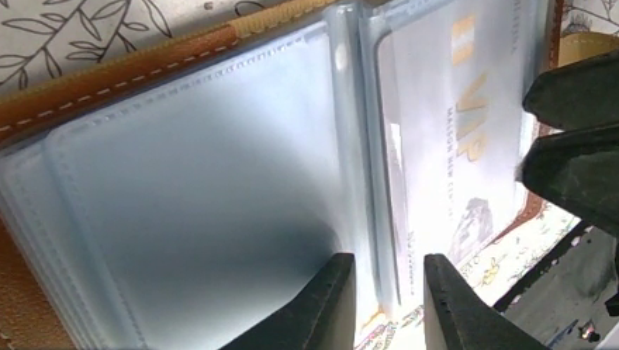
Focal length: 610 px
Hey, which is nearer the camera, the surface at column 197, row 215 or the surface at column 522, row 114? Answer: surface at column 197, row 215
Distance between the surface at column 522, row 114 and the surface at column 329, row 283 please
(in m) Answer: 0.086
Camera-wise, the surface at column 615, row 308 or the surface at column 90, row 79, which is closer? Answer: surface at column 90, row 79
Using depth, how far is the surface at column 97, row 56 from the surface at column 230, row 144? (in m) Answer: 0.026
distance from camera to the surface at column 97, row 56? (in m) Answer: 0.106
